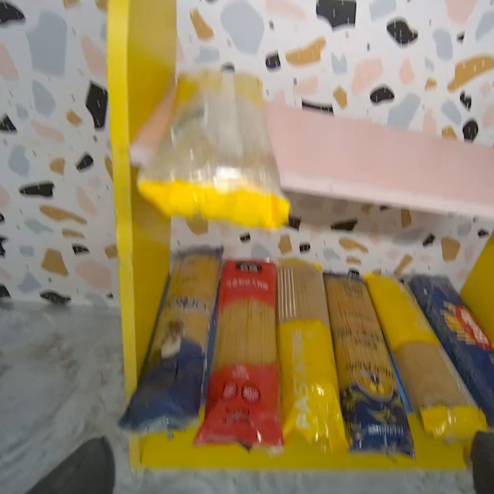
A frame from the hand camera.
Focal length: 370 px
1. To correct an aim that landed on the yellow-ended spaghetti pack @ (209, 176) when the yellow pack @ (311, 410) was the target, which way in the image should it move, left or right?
Right.
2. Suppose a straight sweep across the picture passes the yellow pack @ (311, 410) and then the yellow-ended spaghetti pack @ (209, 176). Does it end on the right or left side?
Left.
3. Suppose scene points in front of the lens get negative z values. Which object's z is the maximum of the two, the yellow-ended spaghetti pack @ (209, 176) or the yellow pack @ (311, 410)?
The yellow-ended spaghetti pack.
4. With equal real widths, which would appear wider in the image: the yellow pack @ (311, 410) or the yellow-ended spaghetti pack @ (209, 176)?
The yellow-ended spaghetti pack.
